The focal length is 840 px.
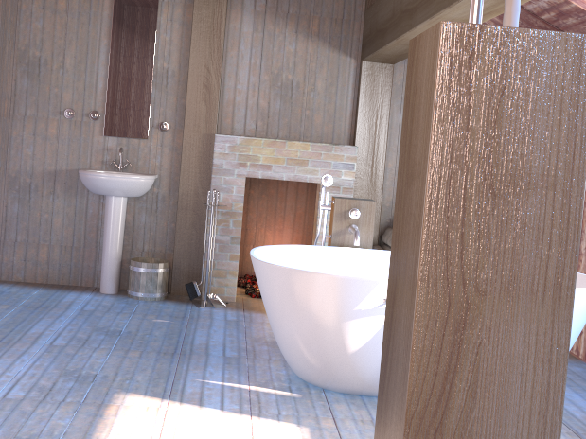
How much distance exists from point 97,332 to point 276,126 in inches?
91.9

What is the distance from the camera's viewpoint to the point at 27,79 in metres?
6.56

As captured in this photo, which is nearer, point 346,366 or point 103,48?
point 346,366

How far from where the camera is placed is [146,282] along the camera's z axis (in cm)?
636

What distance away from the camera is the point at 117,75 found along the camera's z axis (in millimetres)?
6572

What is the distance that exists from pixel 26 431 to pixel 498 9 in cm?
279

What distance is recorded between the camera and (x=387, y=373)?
153 cm

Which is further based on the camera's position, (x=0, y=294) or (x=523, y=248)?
(x=0, y=294)

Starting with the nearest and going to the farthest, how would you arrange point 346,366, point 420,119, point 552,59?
point 552,59 → point 420,119 → point 346,366

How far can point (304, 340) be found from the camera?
4308 millimetres

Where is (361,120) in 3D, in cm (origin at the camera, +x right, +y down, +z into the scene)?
(55, -79, 669)

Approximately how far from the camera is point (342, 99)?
675 centimetres

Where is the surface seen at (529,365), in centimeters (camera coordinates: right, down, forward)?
(38, 23, 136)

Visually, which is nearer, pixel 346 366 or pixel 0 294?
pixel 346 366

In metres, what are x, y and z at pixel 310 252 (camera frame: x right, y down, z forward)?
(0.11, 0.20, 5.20)

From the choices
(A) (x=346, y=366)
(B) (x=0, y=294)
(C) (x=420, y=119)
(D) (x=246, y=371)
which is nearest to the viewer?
(C) (x=420, y=119)

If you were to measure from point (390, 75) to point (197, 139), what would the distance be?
1.62 m

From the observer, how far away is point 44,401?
388cm

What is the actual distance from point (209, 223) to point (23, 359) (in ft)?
7.53

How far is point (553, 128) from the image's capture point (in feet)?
4.35

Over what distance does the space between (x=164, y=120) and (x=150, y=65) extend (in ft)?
1.46

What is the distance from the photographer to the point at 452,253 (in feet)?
4.37

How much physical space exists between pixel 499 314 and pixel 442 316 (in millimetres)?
92
